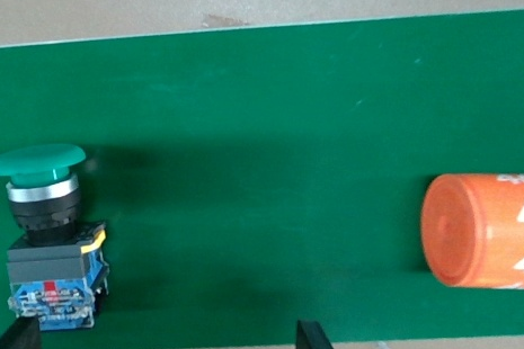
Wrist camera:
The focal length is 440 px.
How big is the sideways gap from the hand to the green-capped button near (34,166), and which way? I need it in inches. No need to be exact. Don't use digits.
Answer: two inches to the left
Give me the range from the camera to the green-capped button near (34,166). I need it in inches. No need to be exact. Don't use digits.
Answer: seven inches
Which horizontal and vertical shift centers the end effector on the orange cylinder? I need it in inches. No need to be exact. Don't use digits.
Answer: four inches to the right, two inches up
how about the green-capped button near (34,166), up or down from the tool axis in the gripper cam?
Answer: up
